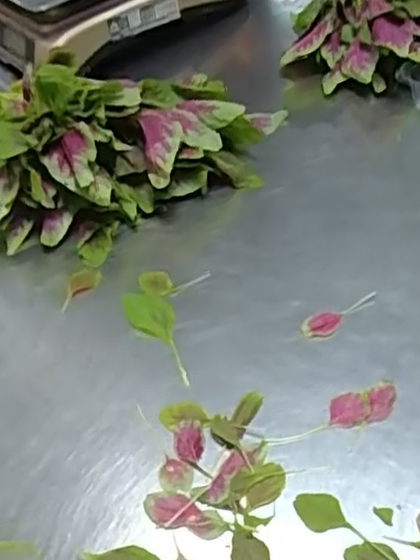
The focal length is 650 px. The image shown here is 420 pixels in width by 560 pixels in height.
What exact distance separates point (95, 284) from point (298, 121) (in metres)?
0.333

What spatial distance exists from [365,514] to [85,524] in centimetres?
20.8

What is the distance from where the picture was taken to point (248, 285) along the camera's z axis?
0.633 metres

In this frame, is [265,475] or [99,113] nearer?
[265,475]

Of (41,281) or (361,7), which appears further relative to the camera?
(361,7)

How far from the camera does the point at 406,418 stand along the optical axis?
514 millimetres

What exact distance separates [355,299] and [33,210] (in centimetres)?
34.3

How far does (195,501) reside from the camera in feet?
1.570

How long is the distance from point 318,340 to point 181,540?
0.703 ft

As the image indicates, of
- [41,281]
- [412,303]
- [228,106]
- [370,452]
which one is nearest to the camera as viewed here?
[370,452]

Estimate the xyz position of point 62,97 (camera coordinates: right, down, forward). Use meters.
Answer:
(-0.156, -0.192, 0.715)

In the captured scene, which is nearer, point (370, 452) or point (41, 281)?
point (370, 452)

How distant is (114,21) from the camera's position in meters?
0.877

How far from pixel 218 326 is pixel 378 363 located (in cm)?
14.8

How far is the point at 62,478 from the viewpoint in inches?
19.94

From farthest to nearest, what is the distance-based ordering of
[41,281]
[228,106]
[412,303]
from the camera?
1. [228,106]
2. [41,281]
3. [412,303]

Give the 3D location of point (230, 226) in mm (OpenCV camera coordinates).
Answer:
(22, -56, 697)

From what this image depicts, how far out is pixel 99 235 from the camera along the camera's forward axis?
693 millimetres

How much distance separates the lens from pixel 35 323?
63.2 centimetres

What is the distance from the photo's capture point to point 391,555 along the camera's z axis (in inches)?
17.15

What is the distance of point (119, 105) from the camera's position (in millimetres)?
711

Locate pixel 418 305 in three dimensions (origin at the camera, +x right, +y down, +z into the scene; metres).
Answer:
(0.195, 0.024, 0.591)

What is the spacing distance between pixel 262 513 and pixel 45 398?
0.218 meters
